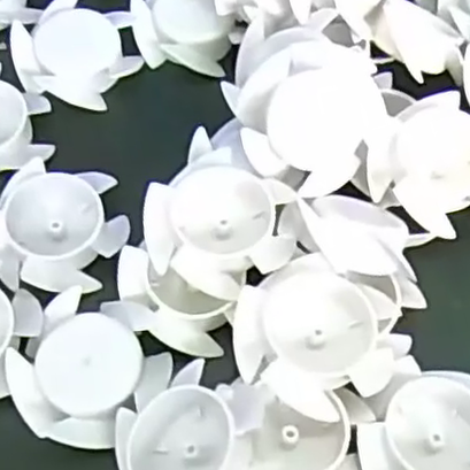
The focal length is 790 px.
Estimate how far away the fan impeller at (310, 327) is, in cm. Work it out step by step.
Edges: (241, 293), (388, 382)
True size ≈ 4.4 cm
Size in pixels = sqrt((388 - 241)^2 + (382 - 293)^2) = 172 px
Depth = focal length * true size / size in pixels = 790 * 4.4 / 172 = 20.2 cm
